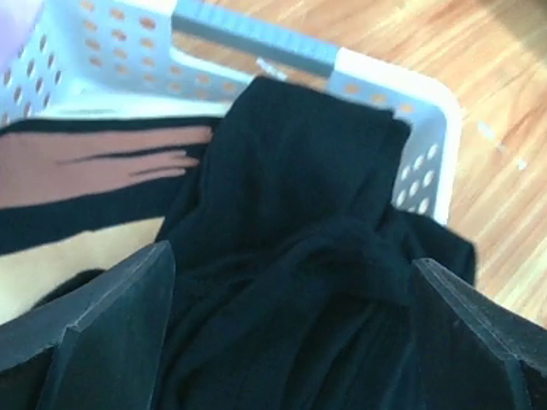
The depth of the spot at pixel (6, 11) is 121 mm.
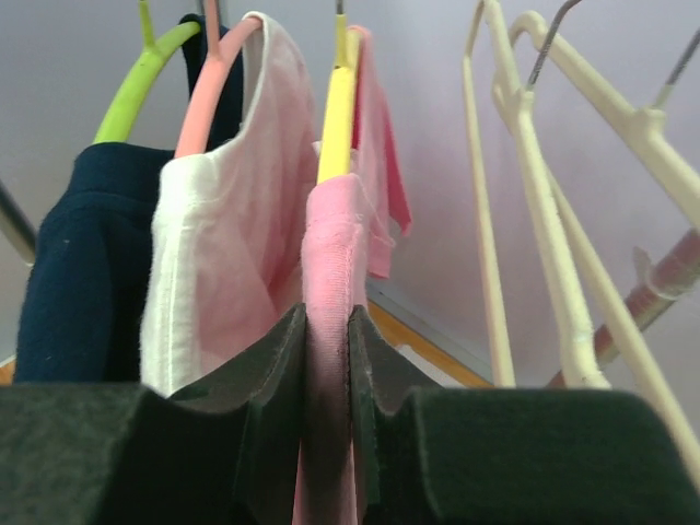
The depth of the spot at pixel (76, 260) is 141 mm.
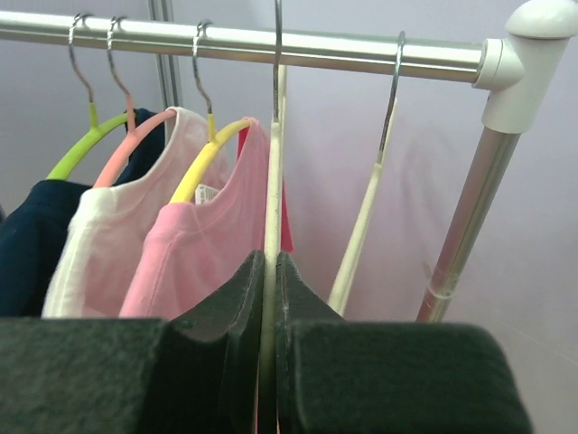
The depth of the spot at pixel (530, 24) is 165 mm.
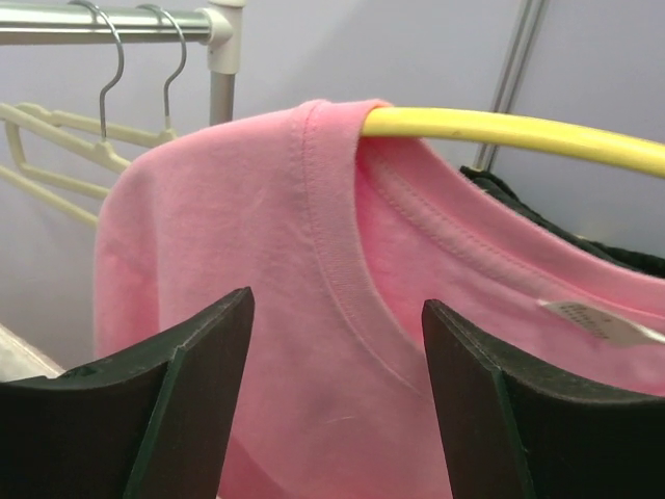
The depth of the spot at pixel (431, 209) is 135 mm.
